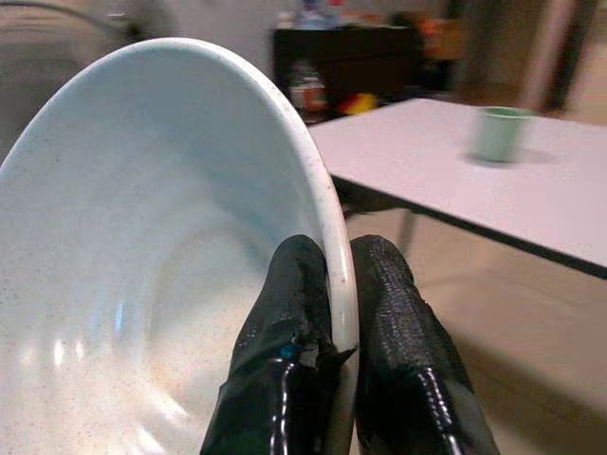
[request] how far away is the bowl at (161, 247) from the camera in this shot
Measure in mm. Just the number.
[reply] 142
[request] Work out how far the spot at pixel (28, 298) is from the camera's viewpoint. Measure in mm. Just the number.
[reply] 145
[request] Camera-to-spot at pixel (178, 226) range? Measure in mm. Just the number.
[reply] 139
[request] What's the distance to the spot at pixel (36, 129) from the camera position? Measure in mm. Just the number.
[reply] 133
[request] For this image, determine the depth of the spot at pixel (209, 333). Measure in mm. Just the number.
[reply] 130
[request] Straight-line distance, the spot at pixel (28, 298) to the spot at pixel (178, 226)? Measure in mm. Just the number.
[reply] 64
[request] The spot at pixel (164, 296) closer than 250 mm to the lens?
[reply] yes
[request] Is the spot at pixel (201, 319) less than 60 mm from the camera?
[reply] no
